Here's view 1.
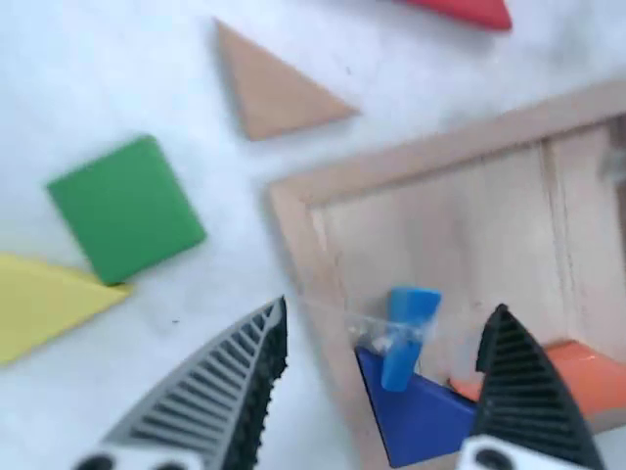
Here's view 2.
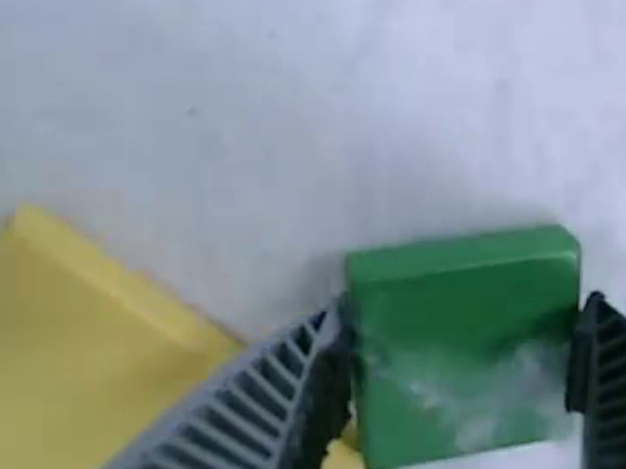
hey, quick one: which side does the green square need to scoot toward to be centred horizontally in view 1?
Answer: right
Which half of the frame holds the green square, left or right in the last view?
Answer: right
